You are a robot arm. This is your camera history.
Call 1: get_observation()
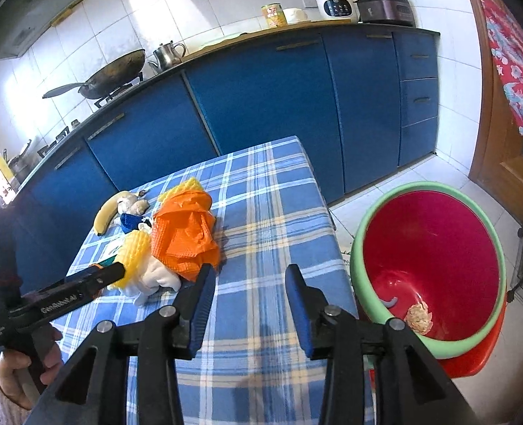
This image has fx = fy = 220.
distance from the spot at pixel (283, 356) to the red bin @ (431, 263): 35cm
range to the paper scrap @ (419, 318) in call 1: 30cm
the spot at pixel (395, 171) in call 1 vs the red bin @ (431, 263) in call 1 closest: the red bin @ (431, 263) in call 1
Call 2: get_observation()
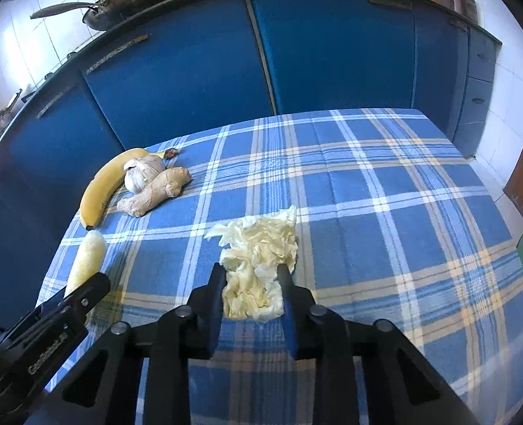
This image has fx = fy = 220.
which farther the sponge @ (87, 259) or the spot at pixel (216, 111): the spot at pixel (216, 111)
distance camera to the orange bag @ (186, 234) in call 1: 24cm
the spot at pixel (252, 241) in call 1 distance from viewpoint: 27cm
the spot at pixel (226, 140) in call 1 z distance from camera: 68cm
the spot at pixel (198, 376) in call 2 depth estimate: 10cm
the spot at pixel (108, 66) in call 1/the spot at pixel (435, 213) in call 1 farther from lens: the spot at pixel (108, 66) in call 1
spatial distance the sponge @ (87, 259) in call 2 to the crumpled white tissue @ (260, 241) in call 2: 14cm
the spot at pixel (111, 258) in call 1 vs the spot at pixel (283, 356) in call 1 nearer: the spot at pixel (283, 356) in call 1
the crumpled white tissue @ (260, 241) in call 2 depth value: 13cm
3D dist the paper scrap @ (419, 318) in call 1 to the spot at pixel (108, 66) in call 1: 112cm
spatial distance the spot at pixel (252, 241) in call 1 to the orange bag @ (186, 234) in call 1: 8cm
